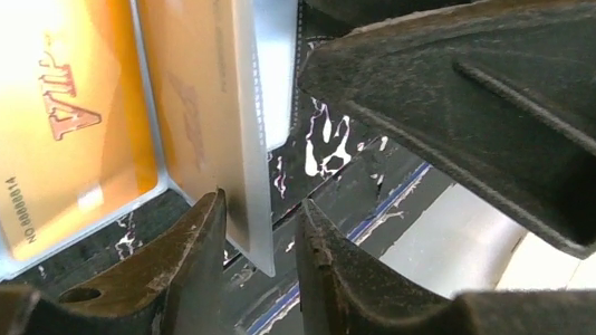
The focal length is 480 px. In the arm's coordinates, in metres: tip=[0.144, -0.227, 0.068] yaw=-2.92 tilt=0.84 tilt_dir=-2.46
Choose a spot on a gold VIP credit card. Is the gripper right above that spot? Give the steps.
Gold VIP credit card: pixel (35, 49)
Spot straight below the gripper: (188, 158)
Gap right in the image ≈ -0.039 m
Gap up in the image ≈ 0.048 m
Image right, in the arm's axes = (cos(yaw), sin(yaw)) = (cos(-2.92), sin(-2.92)) = (-0.976, -0.220)
Image up, in the arm's axes = (-sin(yaw), cos(yaw)) = (0.220, -0.976)
Move = gap right × image right + gap up × image up = -0.039 × (-0.976, -0.220) + 0.048 × (0.220, -0.976) = (0.049, -0.038) m
Goal = tip + move = (0.144, -0.227) + (0.049, -0.038) = (0.193, -0.265) m
Distance to move = √(0.049² + (-0.038)²) = 0.062 m
Lined up (within 0.02 m)? 0.062 ≥ 0.02, so no
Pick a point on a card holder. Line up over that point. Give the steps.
Card holder: pixel (80, 49)
Spot straight below the gripper: (188, 158)
Gap right in the image ≈ -0.026 m
Gap up in the image ≈ 0.044 m
Image right, in the arm's axes = (cos(yaw), sin(yaw)) = (cos(-2.92), sin(-2.92)) = (-0.976, -0.220)
Image up, in the arm's axes = (-sin(yaw), cos(yaw)) = (0.220, -0.976)
Move = gap right × image right + gap up × image up = -0.026 × (-0.976, -0.220) + 0.044 × (0.220, -0.976) = (0.035, -0.037) m
Goal = tip + move = (0.144, -0.227) + (0.035, -0.037) = (0.179, -0.264) m
Distance to move = √(0.035² + (-0.037)²) = 0.051 m
Already lined up (within 0.02 m)? 0.051 ≥ 0.02, so no
